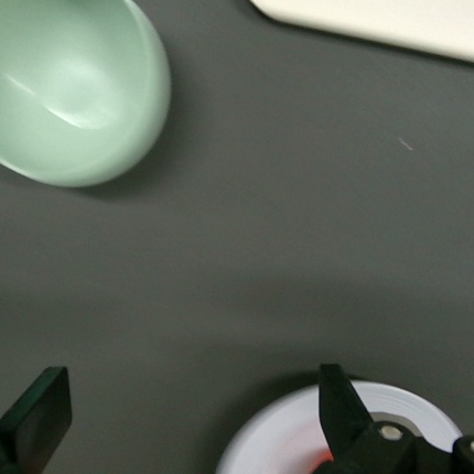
Q1. Teleop check: in the wrist view, should I jog up or down to line up with the green bowl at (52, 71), and how far (centimetres)?
A1. up: 16.7

Q2. how much left or right till im lined up with the green bowl
(in centimetres)
A2. left: 11.5

Q3. What advance is still needed to bring the fingertips level with the green bowl (centimetres)? Number only.
A3. 16.3

